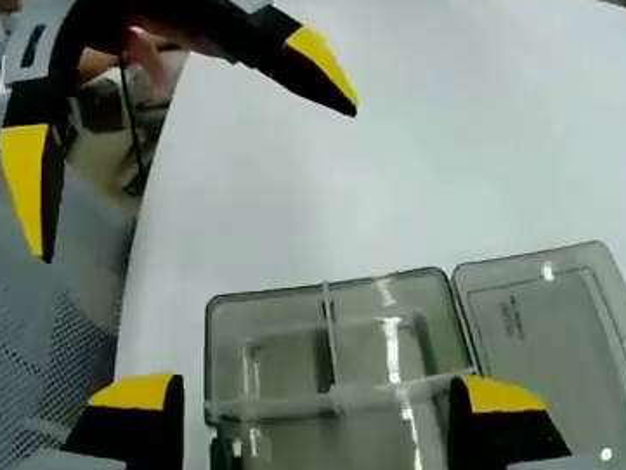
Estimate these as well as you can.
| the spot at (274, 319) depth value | 18.1 centimetres. |
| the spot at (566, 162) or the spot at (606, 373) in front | The spot at (606, 373). |
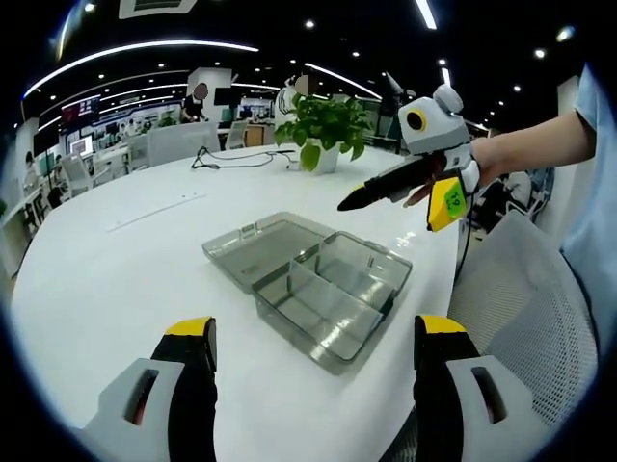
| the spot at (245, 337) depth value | 17.9 centimetres. |
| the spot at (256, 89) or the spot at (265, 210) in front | The spot at (265, 210). |
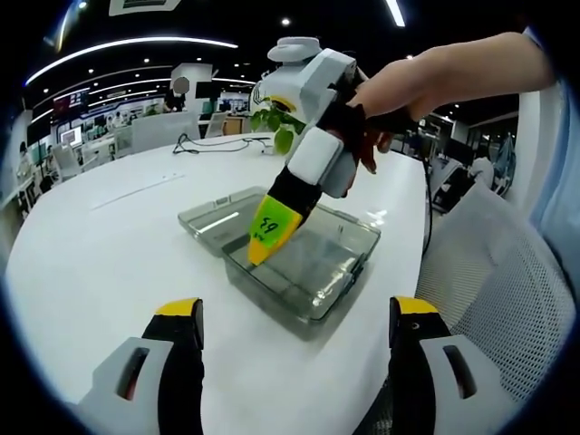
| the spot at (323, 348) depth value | 14.0 centimetres. |
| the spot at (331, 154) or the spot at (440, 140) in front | The spot at (331, 154). |
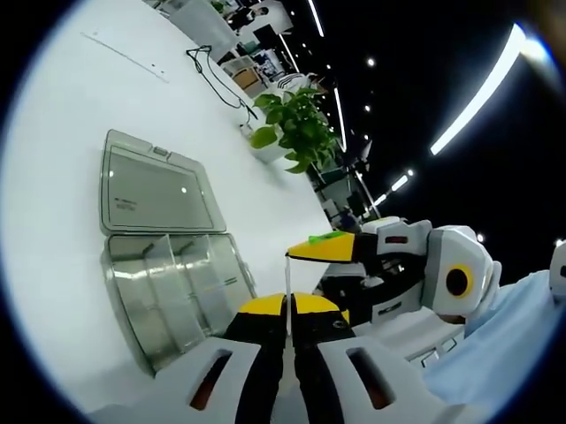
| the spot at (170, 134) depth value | 25.2 centimetres. |
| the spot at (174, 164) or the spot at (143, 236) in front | The spot at (143, 236). |
